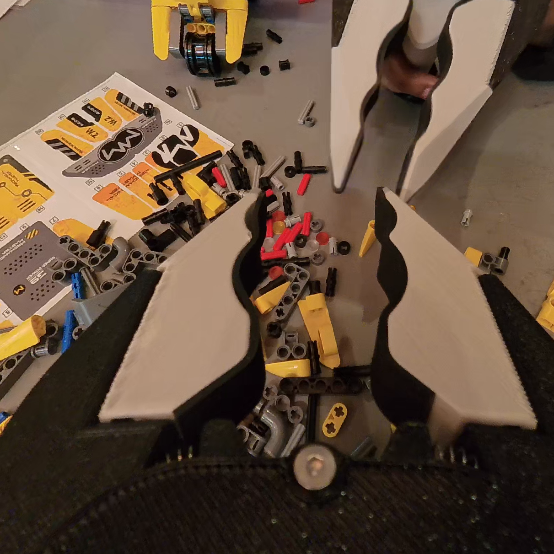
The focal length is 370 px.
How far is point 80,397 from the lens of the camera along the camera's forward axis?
73 millimetres

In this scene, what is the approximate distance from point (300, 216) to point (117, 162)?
0.133 meters

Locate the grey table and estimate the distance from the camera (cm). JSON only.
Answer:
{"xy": [547, 165], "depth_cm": 22.4}

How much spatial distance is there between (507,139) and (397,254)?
214 mm

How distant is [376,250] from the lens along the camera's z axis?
21.4cm

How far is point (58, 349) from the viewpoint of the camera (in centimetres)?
21.1

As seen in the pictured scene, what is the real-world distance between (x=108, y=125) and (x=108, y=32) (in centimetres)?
11.7

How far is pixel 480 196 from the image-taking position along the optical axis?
8.70 inches

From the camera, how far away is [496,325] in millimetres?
75

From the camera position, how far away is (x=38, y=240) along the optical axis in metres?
0.240

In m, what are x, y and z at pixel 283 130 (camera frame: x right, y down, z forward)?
(0.007, -0.109, 0.258)

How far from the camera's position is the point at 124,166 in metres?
0.257

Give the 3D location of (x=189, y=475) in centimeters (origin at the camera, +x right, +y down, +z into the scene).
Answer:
(-1.1, 2.6, 5.7)

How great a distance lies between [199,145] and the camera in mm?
258
